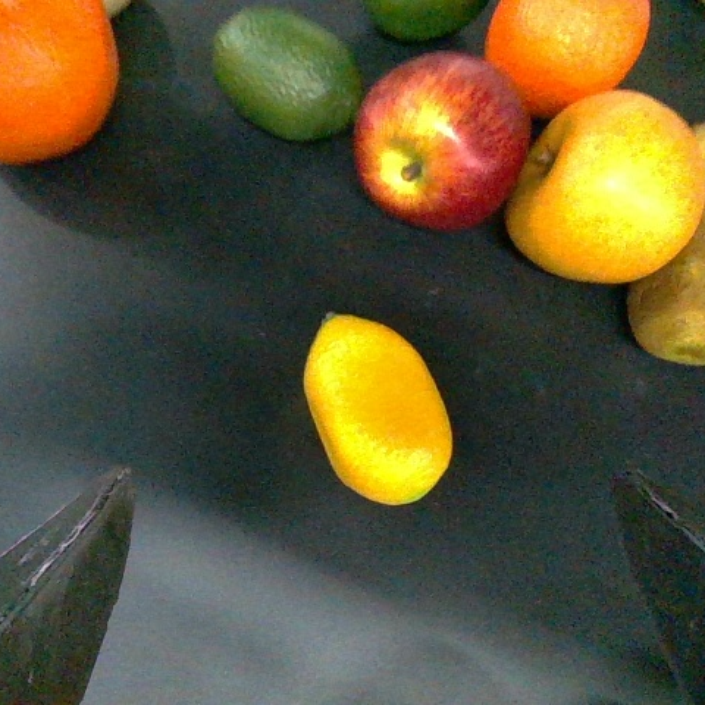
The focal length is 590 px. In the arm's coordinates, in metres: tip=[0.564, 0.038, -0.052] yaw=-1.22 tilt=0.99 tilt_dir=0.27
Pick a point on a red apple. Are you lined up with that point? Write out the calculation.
Red apple: pixel (441, 140)
Spot straight below the gripper: (291, 582)
Gap right in the image ≈ 0.049 m
Gap up in the image ≈ 0.164 m
Image right, in the arm's axes = (cos(yaw), sin(yaw)) = (cos(-1.22), sin(-1.22)) = (0.344, -0.939)
Image up, in the arm's axes = (-sin(yaw), cos(yaw)) = (0.939, 0.344)
Move = gap right × image right + gap up × image up = 0.049 × (0.344, -0.939) + 0.164 × (0.939, 0.344) = (0.171, 0.010) m
Goal = tip + move = (0.564, 0.038) + (0.171, 0.010) = (0.735, 0.048) m
Length of the move = √(0.171² + 0.010²) = 0.171 m
Lined up (within 0.02 m)? 0.171 ≥ 0.02, so no
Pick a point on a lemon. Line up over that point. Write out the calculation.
Lemon: pixel (378, 413)
Spot straight below the gripper: (291, 582)
Gap right in the image ≈ 0.026 m
Gap up in the image ≈ 0.053 m
Image right, in the arm's axes = (cos(yaw), sin(yaw)) = (cos(-1.22), sin(-1.22)) = (0.344, -0.939)
Image up, in the arm's axes = (-sin(yaw), cos(yaw)) = (0.939, 0.344)
Move = gap right × image right + gap up × image up = 0.026 × (0.344, -0.939) + 0.053 × (0.939, 0.344) = (0.059, -0.006) m
Goal = tip + move = (0.564, 0.038) + (0.059, -0.006) = (0.623, 0.032) m
Length of the move = √(0.059² + (-0.006)²) = 0.059 m
Lined up already (within 0.02 m)? 0.059 ≥ 0.02, so no
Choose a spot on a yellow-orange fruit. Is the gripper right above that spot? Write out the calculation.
Yellow-orange fruit: pixel (607, 182)
Spot straight below the gripper: (291, 582)
Gap right in the image ≈ 0.112 m
Gap up in the image ≈ 0.141 m
Image right, in the arm's axes = (cos(yaw), sin(yaw)) = (cos(-1.22), sin(-1.22)) = (0.344, -0.939)
Image up, in the arm's axes = (-sin(yaw), cos(yaw)) = (0.939, 0.344)
Move = gap right × image right + gap up × image up = 0.112 × (0.344, -0.939) + 0.141 × (0.939, 0.344) = (0.171, -0.057) m
Goal = tip + move = (0.564, 0.038) + (0.171, -0.057) = (0.735, -0.019) m
Length of the move = √(0.171² + (-0.057)²) = 0.180 m
Lined up (within 0.02 m)? 0.180 ≥ 0.02, so no
